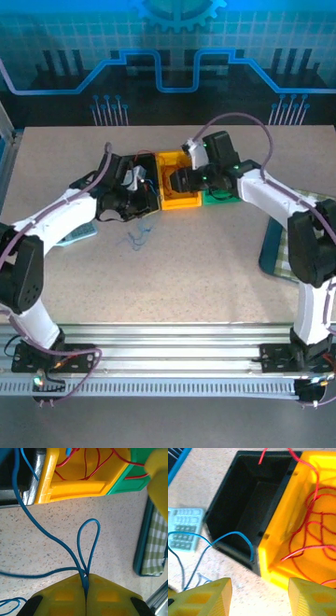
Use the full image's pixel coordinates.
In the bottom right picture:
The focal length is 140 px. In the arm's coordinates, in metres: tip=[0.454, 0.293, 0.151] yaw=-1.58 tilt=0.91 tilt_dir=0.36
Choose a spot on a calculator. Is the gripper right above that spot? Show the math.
Calculator: at (177, 526)
Spot straight below the gripper: (297, 584)
Error right in the picture ≈ -0.287 m
Error up in the picture ≈ 0.143 m
Picture right, in the arm's axes = (cos(yaw), sin(yaw)) = (cos(-1.58), sin(-1.58)) = (-0.009, -1.000)
Picture up, in the arm's axes = (-sin(yaw), cos(yaw)) = (1.000, -0.009)
Move = error right × picture right + error up × picture up = -0.287 × (-0.009, -1.000) + 0.143 × (1.000, -0.009) = (0.146, 0.286) m
New position = tip + move = (0.454, 0.293) + (0.146, 0.286) = (0.600, 0.579) m
Length of the move = √(0.146² + 0.286²) = 0.321 m
Lined up (within 0.02 m)? 0.321 ≥ 0.02, so no
